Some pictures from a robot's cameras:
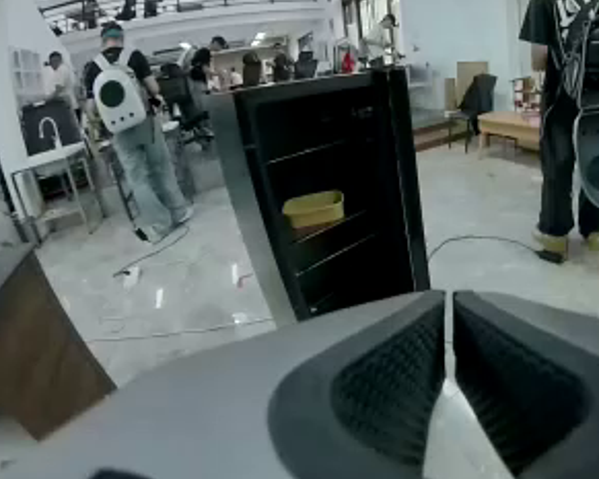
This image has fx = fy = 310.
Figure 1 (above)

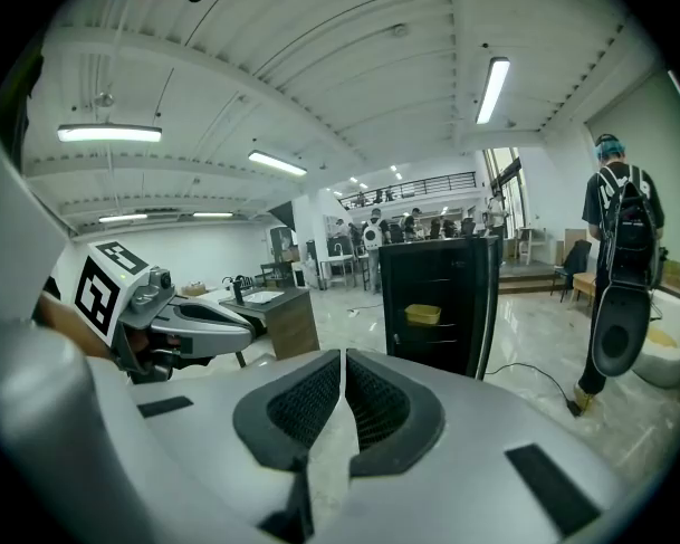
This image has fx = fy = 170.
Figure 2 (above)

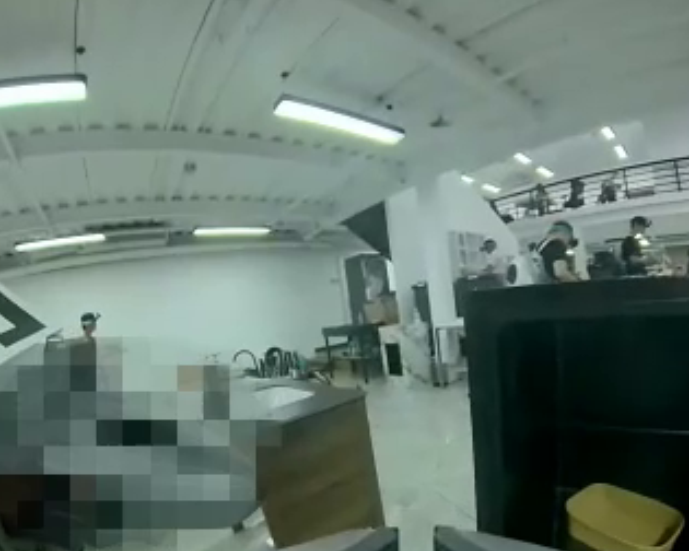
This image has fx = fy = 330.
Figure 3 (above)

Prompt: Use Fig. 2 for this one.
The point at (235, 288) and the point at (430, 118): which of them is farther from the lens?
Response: The point at (430, 118)

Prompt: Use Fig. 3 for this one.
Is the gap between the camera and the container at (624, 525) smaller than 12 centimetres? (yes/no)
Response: No

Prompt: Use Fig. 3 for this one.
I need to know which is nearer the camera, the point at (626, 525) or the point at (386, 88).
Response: The point at (626, 525)

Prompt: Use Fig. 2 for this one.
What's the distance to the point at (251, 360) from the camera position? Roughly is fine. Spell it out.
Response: One hundred sixty-seven centimetres

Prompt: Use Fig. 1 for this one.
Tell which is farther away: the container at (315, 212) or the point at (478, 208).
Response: The point at (478, 208)

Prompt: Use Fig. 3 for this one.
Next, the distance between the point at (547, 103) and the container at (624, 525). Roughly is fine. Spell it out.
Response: Three hundred sixty-three centimetres

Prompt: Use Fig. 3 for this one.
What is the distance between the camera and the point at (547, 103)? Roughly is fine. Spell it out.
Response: Two hundred eighty-three centimetres

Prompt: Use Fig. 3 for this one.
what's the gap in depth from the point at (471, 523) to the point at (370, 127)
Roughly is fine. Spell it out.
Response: One hundred sixty centimetres

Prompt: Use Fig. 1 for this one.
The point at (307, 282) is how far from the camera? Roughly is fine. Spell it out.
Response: Eighty-eight centimetres

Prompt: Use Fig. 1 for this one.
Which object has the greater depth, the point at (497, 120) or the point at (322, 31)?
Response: The point at (322, 31)

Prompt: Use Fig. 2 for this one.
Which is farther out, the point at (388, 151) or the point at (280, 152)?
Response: The point at (388, 151)

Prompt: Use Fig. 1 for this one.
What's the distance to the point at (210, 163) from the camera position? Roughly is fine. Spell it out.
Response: Three hundred sixty-nine centimetres

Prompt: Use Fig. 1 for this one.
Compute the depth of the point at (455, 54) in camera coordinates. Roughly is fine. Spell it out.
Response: Three hundred twenty-four centimetres

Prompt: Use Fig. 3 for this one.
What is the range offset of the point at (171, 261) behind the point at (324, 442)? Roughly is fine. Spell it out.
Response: Four hundred eighteen centimetres

